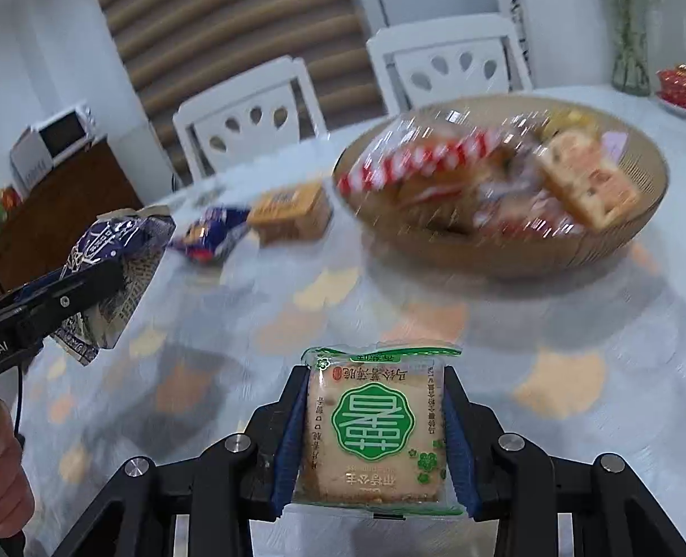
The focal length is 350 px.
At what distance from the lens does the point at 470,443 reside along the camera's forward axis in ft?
0.24

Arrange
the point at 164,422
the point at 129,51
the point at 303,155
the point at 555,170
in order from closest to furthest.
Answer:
the point at 555,170
the point at 164,422
the point at 303,155
the point at 129,51

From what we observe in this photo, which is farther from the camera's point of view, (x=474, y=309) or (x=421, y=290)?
(x=421, y=290)

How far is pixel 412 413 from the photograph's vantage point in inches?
3.70

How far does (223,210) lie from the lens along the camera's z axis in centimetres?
37.4

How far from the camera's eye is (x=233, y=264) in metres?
0.35

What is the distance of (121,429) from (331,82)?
175.1 cm

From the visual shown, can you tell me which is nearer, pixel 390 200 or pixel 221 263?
pixel 390 200

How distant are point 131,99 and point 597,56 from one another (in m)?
2.07

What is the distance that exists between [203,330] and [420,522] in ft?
0.77

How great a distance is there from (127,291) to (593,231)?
0.816 ft

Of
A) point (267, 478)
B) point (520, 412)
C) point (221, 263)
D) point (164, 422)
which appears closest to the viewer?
point (267, 478)

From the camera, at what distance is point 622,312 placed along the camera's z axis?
0.17m

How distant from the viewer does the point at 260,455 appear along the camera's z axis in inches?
2.94

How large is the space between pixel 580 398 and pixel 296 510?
0.16m

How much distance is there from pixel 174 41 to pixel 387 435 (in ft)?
6.55

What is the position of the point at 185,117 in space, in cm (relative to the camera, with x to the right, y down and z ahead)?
(-40.4, -40.6, 75.0)

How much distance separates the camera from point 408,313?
22.9cm

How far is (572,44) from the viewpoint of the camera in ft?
1.65

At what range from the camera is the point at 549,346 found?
175mm

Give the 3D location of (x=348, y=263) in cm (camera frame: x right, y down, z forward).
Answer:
(0.5, -1.2, 28.8)

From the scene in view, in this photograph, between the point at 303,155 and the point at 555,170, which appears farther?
the point at 303,155

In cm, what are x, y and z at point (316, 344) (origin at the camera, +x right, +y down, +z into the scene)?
(-1.8, 4.6, 23.7)
